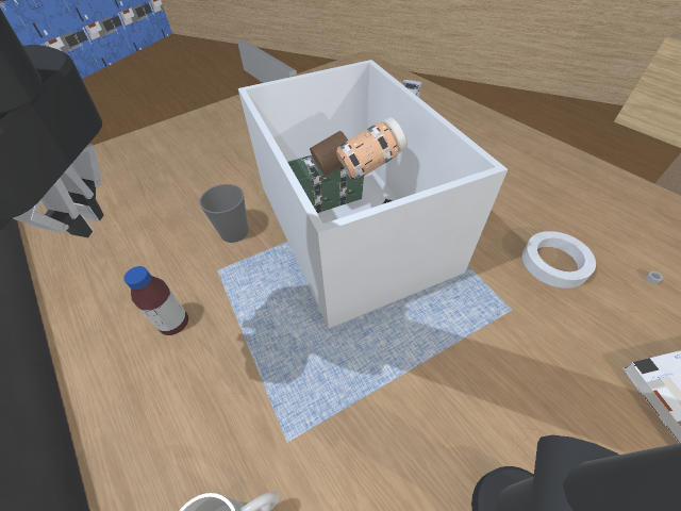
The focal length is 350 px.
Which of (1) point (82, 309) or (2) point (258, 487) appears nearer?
(2) point (258, 487)

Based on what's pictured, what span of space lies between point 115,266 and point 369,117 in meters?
0.58

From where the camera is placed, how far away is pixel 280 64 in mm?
2534

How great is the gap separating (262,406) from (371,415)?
0.15 m

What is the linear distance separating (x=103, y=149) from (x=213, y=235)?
18.47 inches

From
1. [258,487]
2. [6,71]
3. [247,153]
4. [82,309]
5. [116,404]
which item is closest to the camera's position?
[6,71]

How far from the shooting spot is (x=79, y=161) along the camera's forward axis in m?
0.30

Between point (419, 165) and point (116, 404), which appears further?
point (419, 165)

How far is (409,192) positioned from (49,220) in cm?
55.6

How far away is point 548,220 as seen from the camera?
689 millimetres

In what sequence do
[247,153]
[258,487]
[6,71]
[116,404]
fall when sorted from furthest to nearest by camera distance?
[247,153] → [116,404] → [258,487] → [6,71]

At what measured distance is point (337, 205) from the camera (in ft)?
2.38

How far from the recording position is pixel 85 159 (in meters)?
0.30

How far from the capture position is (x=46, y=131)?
23.2cm

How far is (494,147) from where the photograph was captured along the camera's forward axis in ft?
2.79

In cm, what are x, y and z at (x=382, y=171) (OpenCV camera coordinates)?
(9.2, -18.3, 76.3)

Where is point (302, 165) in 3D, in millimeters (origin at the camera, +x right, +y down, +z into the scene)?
(-70, -167, 649)

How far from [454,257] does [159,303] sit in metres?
0.45

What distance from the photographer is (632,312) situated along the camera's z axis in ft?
1.82

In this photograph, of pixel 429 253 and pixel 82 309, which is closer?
pixel 429 253

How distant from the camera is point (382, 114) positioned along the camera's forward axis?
2.222 ft

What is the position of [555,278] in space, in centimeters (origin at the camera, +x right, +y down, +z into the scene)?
(35.7, 3.8, 57.7)

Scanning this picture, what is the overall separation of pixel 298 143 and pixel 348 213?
0.586 ft
